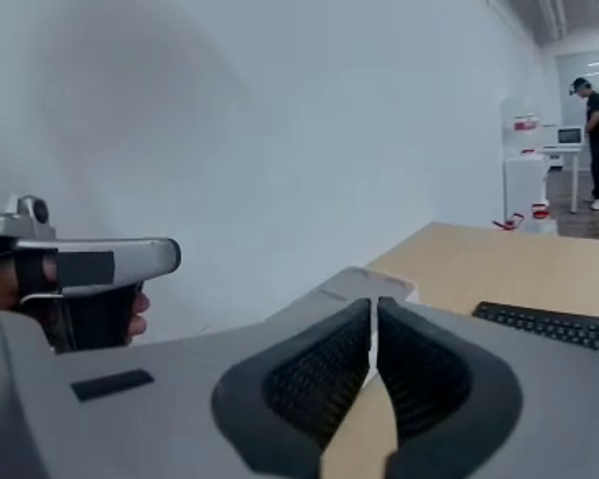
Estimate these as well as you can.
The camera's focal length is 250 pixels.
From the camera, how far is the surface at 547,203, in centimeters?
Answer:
Approximately 124.1 cm.
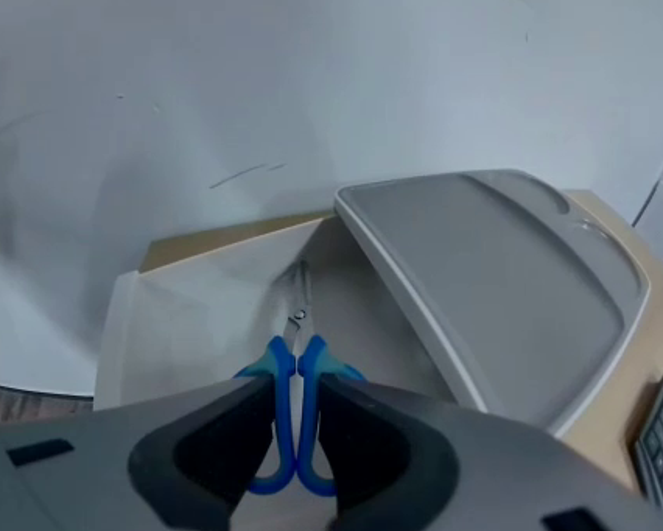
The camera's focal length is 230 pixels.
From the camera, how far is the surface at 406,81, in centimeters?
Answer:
Approximately 22.4 cm.
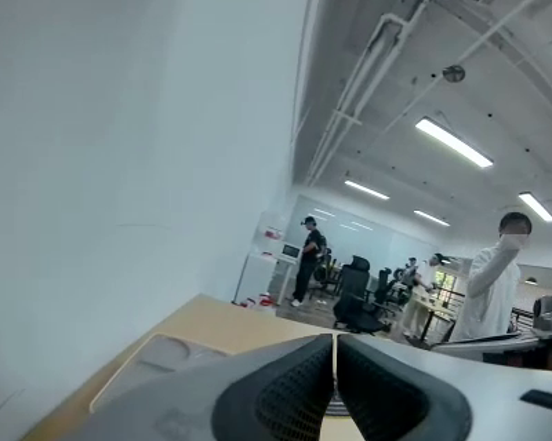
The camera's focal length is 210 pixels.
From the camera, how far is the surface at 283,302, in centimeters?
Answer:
Approximately 337.3 cm.
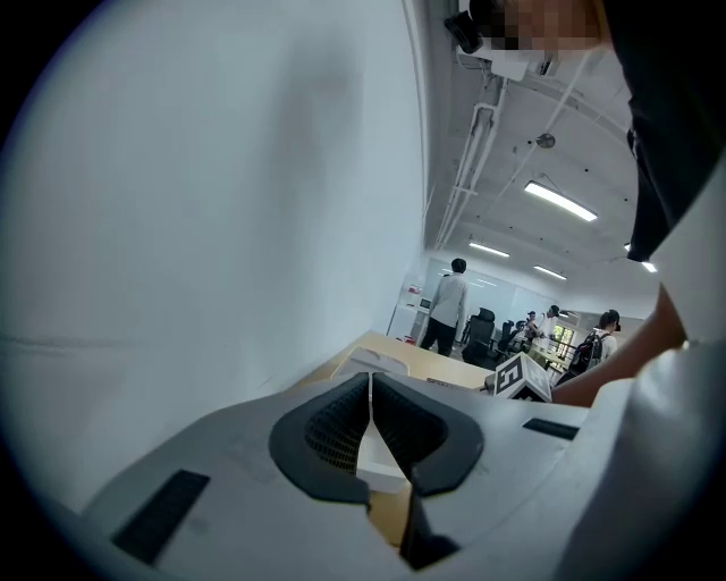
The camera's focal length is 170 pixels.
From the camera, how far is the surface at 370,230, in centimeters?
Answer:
Approximately 62.0 cm.
